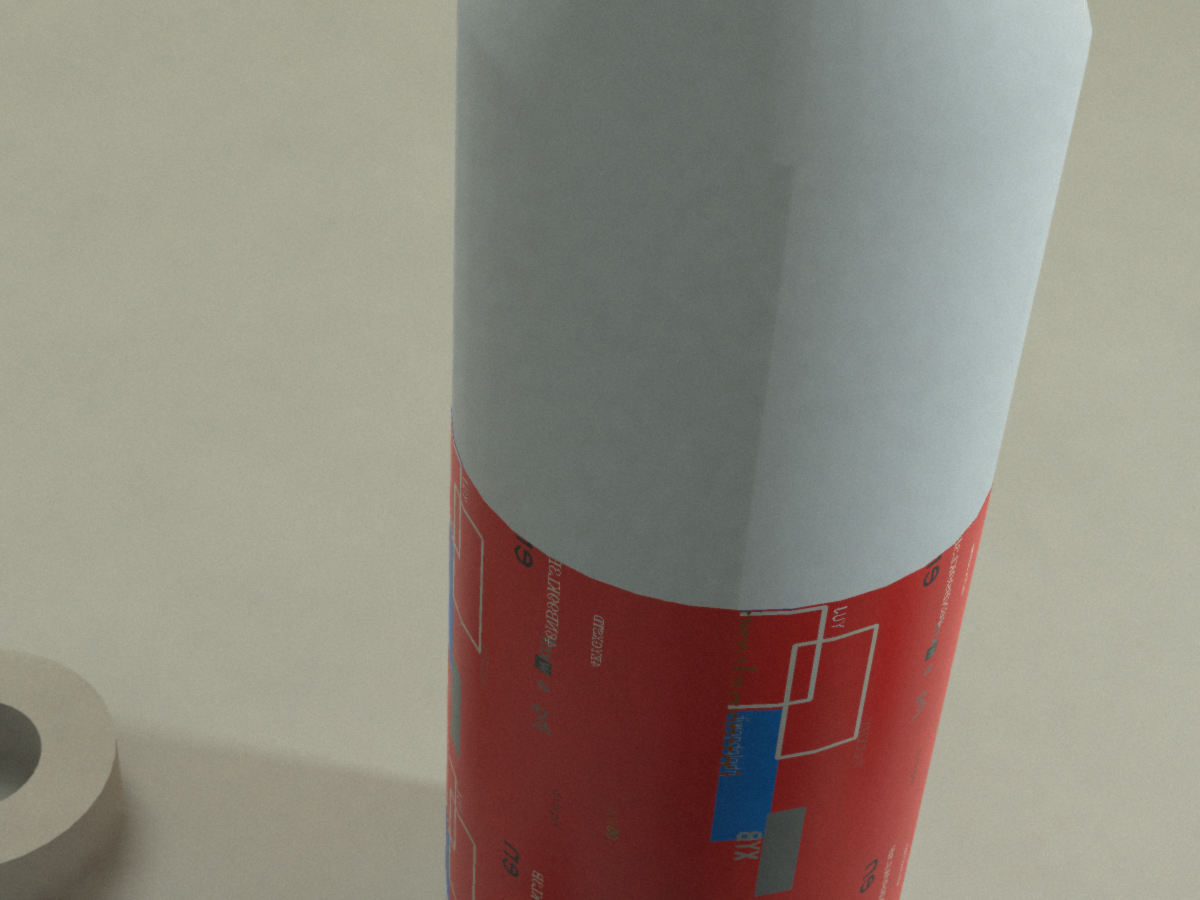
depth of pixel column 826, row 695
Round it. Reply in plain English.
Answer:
Looking through the camera, pixel column 826, row 695 is about 0.34 meters away.
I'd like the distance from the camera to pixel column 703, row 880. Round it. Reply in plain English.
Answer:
From the look of it, pixel column 703, row 880 is 0.37 meters from the camera.
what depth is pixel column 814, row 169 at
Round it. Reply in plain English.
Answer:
The depth of pixel column 814, row 169 is 0.28 meters.
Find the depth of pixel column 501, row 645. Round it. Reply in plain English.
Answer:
Pixel column 501, row 645 sits 0.35 meters from the camera.
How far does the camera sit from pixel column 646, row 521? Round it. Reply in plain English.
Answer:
The depth of pixel column 646, row 521 is 0.32 meters.
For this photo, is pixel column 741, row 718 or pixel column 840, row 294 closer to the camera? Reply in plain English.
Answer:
Between pixel column 741, row 718 and pixel column 840, row 294, the one that comes first in depth is pixel column 840, row 294.
